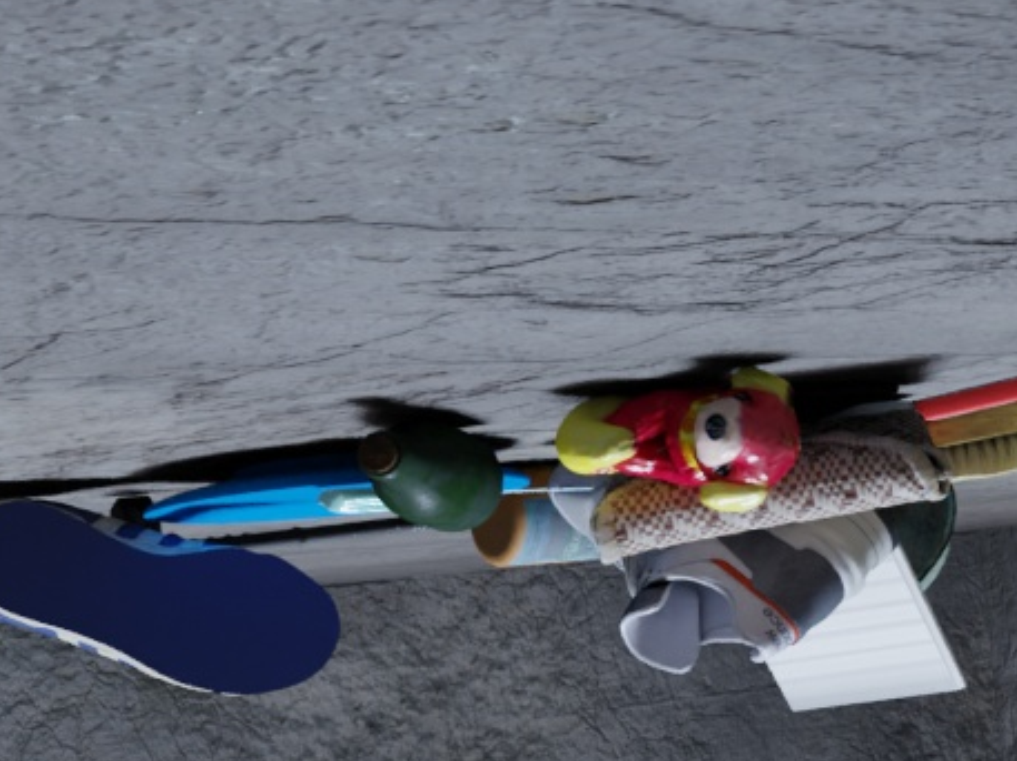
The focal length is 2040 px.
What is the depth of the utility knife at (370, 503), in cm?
114.0
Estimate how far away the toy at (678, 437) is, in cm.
98.9
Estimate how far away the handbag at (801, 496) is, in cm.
107.7
